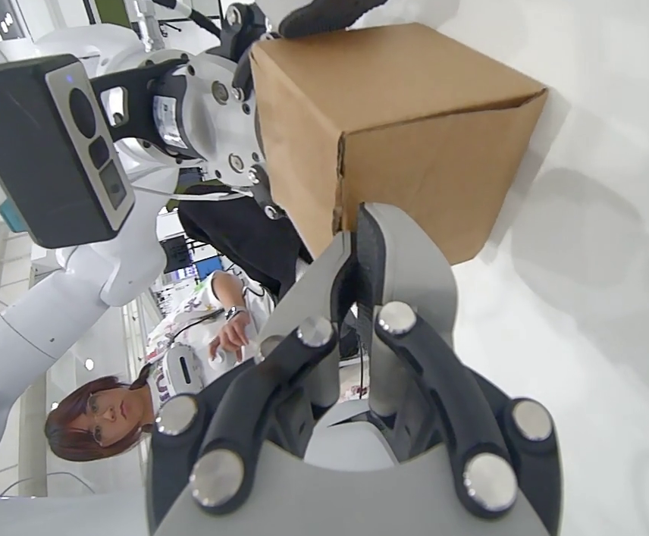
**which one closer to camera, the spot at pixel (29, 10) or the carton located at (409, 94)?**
The carton located at (409, 94).

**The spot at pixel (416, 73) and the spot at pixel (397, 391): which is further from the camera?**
The spot at pixel (416, 73).

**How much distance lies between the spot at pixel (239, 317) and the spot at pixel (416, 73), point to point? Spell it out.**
Ninety-six centimetres.

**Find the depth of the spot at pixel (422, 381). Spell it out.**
Seven centimetres.

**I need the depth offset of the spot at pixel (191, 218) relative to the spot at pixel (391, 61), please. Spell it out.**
Sixty-nine centimetres.

